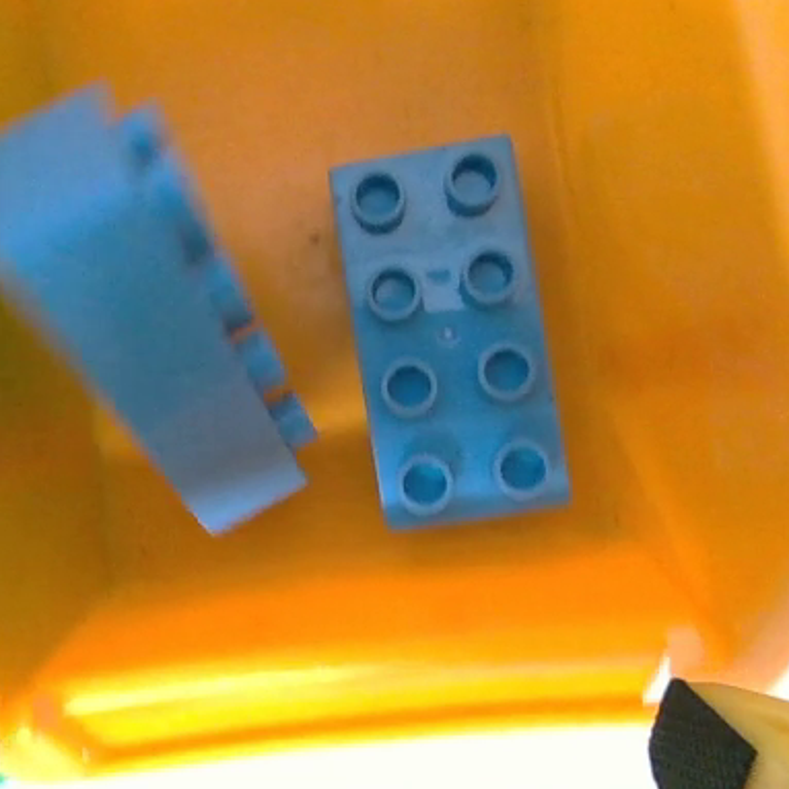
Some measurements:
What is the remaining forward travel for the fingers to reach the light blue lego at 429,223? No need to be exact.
3 inches from the fingertips.
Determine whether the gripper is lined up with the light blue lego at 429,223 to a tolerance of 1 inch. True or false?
False
